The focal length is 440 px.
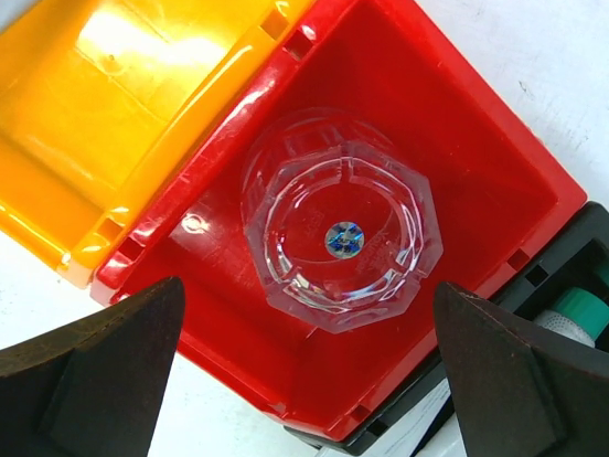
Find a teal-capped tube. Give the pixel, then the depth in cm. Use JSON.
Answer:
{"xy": [575, 306], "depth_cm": 23.0}

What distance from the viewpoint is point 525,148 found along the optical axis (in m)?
0.152

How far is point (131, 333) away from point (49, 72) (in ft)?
0.529

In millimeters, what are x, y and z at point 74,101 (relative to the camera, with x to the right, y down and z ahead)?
(-111, -61, 212)

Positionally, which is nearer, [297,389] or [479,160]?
[479,160]

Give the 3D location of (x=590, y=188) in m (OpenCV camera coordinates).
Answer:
(0.161, -0.023, 0.239)

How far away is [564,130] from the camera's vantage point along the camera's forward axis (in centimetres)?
22.9

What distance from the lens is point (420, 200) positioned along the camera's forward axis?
0.471 ft

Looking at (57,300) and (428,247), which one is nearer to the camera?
(428,247)

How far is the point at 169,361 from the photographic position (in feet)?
0.442

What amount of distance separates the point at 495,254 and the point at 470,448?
3.11 inches

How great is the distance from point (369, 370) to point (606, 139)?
0.182 metres

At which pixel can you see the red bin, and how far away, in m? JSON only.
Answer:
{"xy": [461, 138], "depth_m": 0.187}

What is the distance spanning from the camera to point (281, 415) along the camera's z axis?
21.4 centimetres

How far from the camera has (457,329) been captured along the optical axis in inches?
4.84

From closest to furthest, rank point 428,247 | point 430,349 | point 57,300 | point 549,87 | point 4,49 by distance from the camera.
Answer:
point 428,247
point 430,349
point 4,49
point 549,87
point 57,300

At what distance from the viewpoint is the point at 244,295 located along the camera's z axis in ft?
0.796

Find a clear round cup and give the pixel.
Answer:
(340, 232)

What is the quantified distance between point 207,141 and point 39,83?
120mm

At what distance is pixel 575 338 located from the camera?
22.4 centimetres
